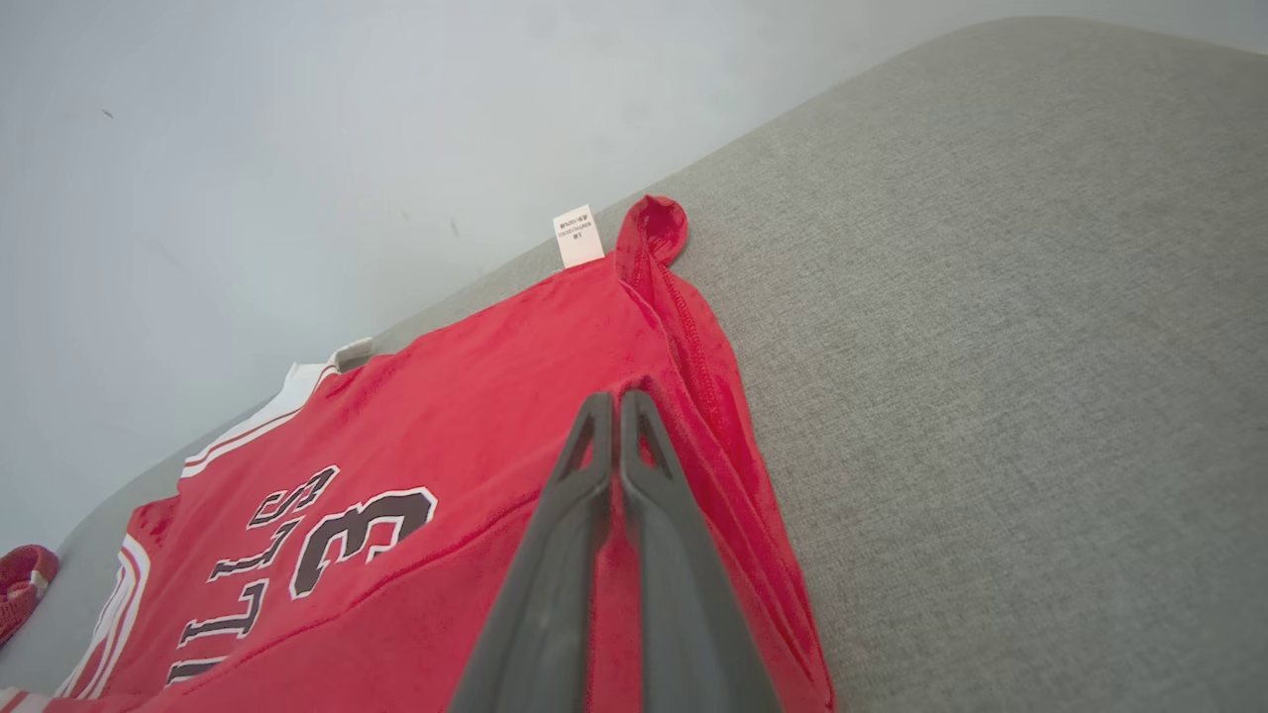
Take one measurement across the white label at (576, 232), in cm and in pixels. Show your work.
Actual span ≈ 3.3 cm
Opposite edges: (570, 211), (585, 263)
Apparent span = √((585 − 570)² + (263 − 211)²) = 54 px
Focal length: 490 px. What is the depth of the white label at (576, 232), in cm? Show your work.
Distance = focal length × actual span / apparent span = 490 × 3.3 / 54 = 29.9 cm
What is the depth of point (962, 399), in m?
0.151
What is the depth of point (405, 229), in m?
0.506
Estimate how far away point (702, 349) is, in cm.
20.3
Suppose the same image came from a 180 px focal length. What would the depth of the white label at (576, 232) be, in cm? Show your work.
Distance = focal length × actual span / apparent span = 180 × 3.3 / 54 = 11.0 cm
